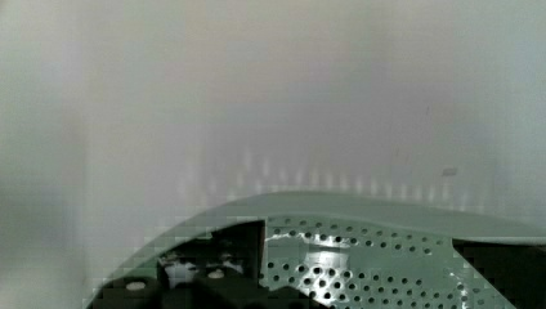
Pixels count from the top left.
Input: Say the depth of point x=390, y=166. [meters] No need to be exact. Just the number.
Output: 0.19
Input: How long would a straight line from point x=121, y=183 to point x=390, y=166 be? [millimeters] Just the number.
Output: 133
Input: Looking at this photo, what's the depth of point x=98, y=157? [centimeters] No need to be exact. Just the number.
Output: 20
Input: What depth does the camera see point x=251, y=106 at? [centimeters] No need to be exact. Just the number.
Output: 20
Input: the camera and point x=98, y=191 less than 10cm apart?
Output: nope
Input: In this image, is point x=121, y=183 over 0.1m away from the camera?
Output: yep
